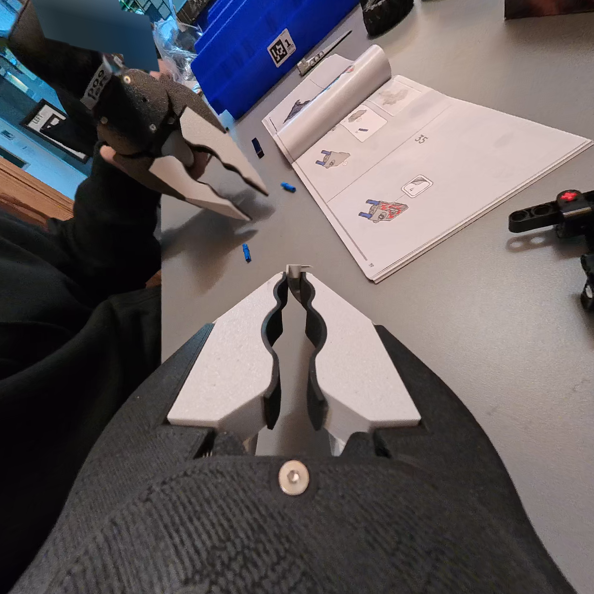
Please determine how far apart the surface at (x=314, y=126) and the surface at (x=407, y=162) are.
(A) 12.2 cm
(B) 21.7 cm
A
Estimate how far the surface at (x=36, y=504) lies from the surface at (x=263, y=222) in the physical scene.
(A) 51.5 cm
(B) 29.3 cm
(C) 90.5 cm
B
Let me know the depth of the surface at (x=407, y=162).
(A) 37.8 cm
(B) 19.8 cm
B
